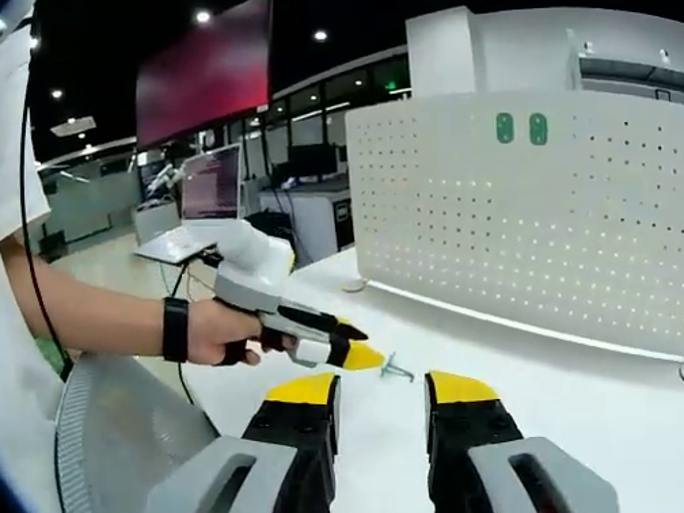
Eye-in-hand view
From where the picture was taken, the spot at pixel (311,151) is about one hundred seventeen inches away.
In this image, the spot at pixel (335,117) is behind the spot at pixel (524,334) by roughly one hundred forty-nine inches.
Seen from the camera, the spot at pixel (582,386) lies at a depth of ten inches.
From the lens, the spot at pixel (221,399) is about thirteen inches away.
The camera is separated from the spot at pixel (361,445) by ten inches.
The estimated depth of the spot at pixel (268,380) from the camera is fifteen inches.
